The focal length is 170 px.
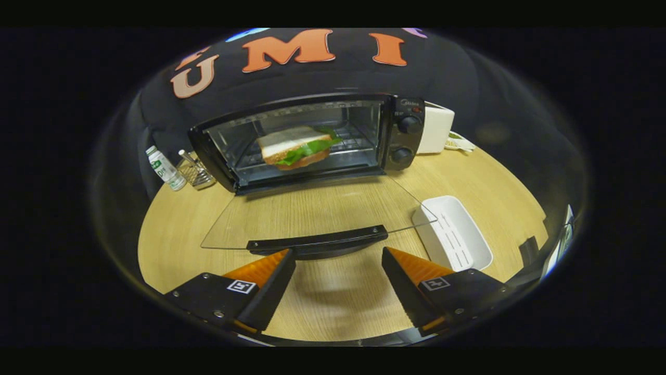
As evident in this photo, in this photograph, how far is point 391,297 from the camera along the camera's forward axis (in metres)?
0.163

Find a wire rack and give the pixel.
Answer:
(195, 172)

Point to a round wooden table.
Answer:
(484, 177)

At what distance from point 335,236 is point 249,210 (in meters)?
0.202

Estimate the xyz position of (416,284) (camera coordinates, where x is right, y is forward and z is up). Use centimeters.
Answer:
(4.7, 8.0, -6.1)

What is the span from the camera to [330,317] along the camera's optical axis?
0.151 meters

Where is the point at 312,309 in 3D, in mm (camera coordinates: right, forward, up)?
(-31, 162, -163)

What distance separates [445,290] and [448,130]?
404 mm

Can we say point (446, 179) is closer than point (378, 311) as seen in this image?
No

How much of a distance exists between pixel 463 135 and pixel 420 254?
0.954 meters

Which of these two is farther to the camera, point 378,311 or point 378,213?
point 378,213

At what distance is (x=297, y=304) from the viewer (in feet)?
0.550

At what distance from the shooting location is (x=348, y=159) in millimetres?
311

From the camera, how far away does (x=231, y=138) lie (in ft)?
0.869

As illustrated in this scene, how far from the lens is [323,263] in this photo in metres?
0.214

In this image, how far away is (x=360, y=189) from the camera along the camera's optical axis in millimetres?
315

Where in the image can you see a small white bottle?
(165, 167)

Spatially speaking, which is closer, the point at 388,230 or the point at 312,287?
the point at 312,287

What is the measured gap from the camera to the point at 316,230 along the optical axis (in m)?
0.254

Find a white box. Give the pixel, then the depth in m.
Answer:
[436,129], 0.315 m

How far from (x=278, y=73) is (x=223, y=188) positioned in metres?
0.527

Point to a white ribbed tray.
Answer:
(458, 234)
